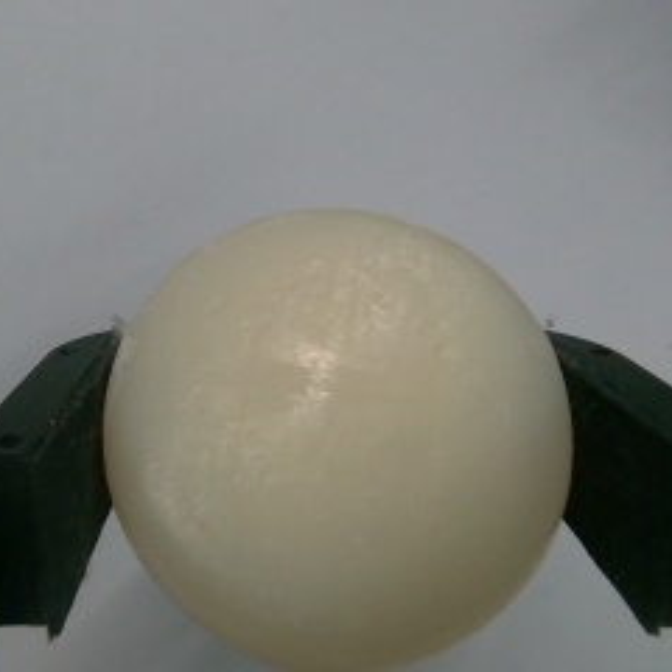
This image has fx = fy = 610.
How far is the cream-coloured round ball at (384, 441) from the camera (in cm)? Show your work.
True span ≈ 6.0 cm
Endpoints: (105, 441), (569, 441)
Apparent span = 569 - 105 = 464 px
Depth = focal length * true span / apparent span = 610 * 6.0 / 464 = 7.9 cm
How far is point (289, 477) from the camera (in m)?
0.07
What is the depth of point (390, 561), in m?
0.07
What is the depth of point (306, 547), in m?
0.07
